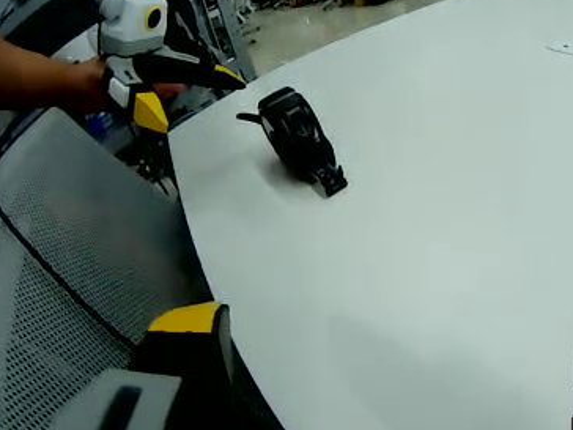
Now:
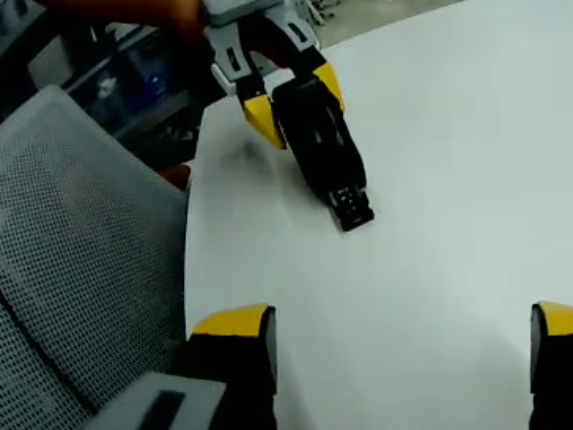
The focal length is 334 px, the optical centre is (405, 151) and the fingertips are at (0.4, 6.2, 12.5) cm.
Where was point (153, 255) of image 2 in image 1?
[164, 254]
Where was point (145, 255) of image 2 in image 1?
[157, 254]
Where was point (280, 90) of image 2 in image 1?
[269, 103]
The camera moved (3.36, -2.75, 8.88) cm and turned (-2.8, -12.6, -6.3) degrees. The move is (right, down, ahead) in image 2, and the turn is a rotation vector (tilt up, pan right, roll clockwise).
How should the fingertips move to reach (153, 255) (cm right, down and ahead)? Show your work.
In image 1: (164, 254)
Lens distortion: too large to triangulate
Depth by eye ≈ 21.6 cm
Right of the camera ≈ -21.7 cm
Down from the camera ≈ 9.0 cm
From the fingertips = (right, down, depth) - fingertips = (-21.7, 9.0, 21.6) - (0.4, 6.2, 12.5) = (-22.1, 2.8, 9.1) cm
Between the fingers? no
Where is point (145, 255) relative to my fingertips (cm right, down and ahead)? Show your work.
In image 1: (157, 254)
Lens distortion: too large to triangulate
Depth by eye ≈ 20.7 cm
Right of the camera ≈ -21.9 cm
Down from the camera ≈ 8.7 cm
From the fingertips = (right, down, depth) - fingertips = (-21.9, 8.7, 20.7) - (0.4, 6.2, 12.5) = (-22.3, 2.5, 8.2) cm
Between the fingers? no
